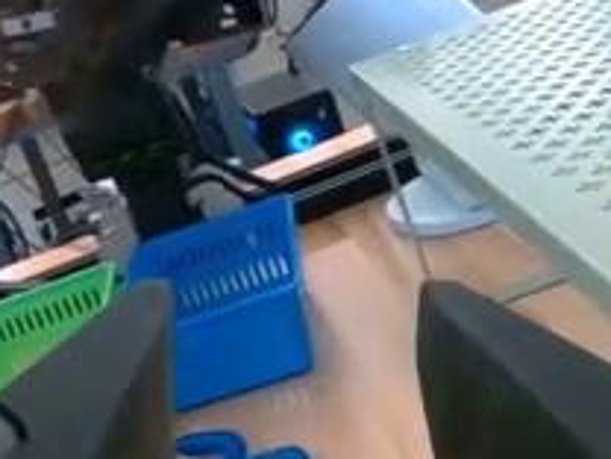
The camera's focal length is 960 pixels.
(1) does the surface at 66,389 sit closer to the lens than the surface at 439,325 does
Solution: yes
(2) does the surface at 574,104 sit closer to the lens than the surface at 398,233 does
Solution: yes
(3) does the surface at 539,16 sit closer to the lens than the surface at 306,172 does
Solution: yes
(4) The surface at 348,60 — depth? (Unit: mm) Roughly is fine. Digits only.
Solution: 573
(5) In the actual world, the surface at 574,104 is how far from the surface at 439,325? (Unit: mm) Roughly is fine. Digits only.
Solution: 247
